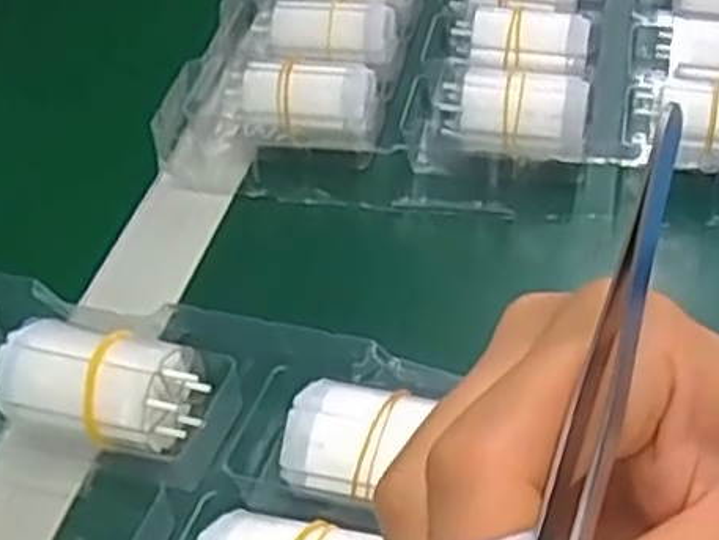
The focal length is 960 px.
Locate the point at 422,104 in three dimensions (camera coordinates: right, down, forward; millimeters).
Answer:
(32, -79, 480)

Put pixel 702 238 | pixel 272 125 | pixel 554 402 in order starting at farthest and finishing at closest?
pixel 272 125 > pixel 702 238 > pixel 554 402

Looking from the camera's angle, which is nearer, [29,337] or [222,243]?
[29,337]

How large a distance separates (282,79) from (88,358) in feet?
0.556

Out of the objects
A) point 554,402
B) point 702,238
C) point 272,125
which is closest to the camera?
point 554,402

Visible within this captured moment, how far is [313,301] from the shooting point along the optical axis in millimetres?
479

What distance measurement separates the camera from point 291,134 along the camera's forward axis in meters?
0.447

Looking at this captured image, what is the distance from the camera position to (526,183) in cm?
43.6

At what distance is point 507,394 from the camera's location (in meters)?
0.151

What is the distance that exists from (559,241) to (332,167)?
10.8cm

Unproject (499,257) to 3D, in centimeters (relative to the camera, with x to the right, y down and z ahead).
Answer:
(6.4, -0.6, 44.0)

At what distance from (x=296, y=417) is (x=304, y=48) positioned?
0.770ft

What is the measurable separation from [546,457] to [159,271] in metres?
0.351

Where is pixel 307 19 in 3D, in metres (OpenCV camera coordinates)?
(-0.023, -0.120, 0.494)

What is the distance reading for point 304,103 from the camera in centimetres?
45.1

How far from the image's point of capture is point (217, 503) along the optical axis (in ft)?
1.013

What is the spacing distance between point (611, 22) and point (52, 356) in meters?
0.354

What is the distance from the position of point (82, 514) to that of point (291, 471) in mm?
79

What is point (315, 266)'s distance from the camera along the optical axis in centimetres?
46.8

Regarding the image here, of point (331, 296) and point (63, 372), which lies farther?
point (331, 296)

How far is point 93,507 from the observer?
1.120ft

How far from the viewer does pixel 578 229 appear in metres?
0.423
